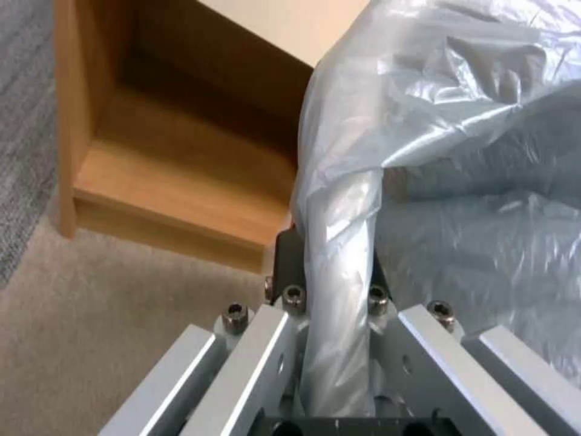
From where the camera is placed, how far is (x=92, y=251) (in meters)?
0.380

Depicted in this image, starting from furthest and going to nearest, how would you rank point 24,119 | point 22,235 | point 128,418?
point 24,119
point 22,235
point 128,418

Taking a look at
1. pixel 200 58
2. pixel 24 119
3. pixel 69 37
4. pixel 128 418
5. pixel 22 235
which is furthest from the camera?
pixel 200 58

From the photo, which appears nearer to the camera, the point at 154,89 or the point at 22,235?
the point at 22,235

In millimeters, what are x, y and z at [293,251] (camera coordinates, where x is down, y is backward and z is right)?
(11, -128, 1)

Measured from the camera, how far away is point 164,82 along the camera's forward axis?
20.48 inches

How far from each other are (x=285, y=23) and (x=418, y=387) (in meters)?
0.238

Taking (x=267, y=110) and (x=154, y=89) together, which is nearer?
(x=154, y=89)

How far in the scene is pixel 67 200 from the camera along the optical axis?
346 millimetres

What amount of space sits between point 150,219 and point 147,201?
0.67 inches

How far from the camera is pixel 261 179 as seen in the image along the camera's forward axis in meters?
0.513

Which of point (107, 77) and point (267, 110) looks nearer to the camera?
point (107, 77)

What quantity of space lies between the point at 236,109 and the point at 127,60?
19.6 centimetres

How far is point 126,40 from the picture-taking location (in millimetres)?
463

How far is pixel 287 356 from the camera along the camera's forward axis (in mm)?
92

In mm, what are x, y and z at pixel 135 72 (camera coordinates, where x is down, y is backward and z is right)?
(-179, -496, -260)

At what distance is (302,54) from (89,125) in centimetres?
26.8

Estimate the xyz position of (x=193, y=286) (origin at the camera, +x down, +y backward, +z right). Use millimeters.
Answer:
(76, -421, -138)

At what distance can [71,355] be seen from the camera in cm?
31.5

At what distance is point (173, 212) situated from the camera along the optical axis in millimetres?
386

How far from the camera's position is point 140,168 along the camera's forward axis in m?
0.398

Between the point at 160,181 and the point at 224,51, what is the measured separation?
0.261 meters

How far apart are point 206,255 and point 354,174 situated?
37.7 cm
